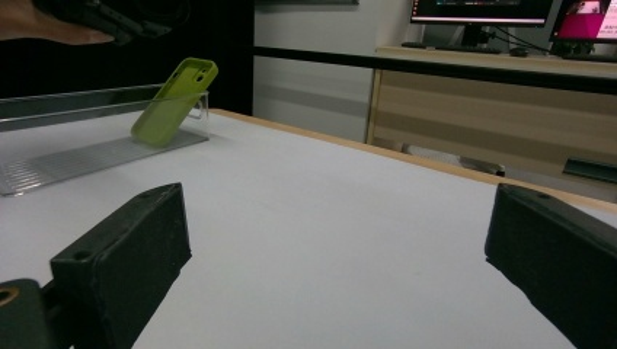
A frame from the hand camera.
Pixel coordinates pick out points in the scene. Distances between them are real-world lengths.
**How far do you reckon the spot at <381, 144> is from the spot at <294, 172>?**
about 131.8 cm

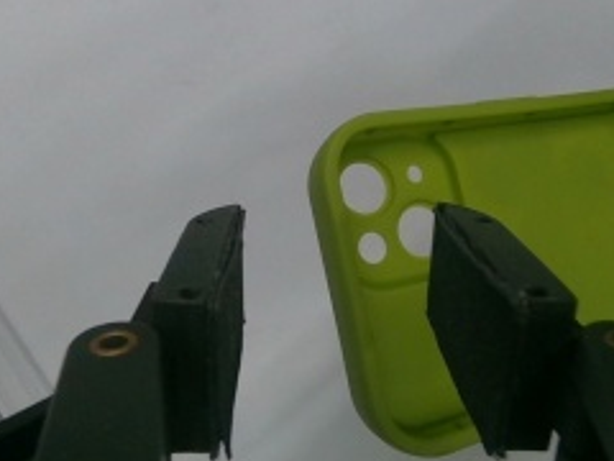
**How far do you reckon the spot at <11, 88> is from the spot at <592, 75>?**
about 28.6 cm

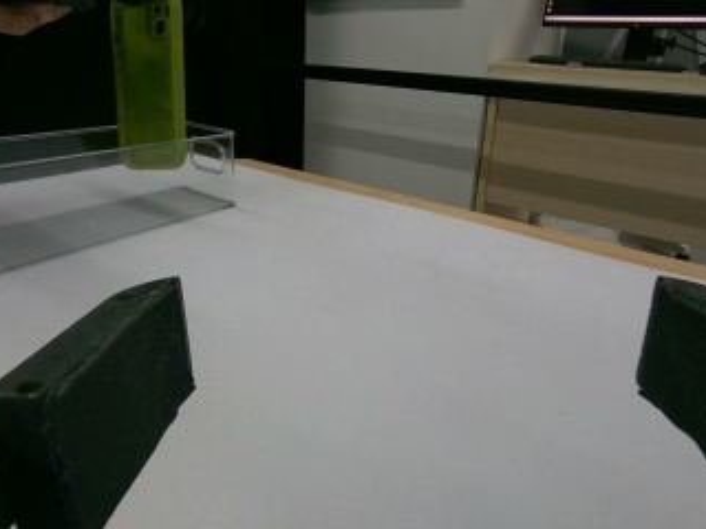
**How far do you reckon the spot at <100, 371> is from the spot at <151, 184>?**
about 38.1 cm

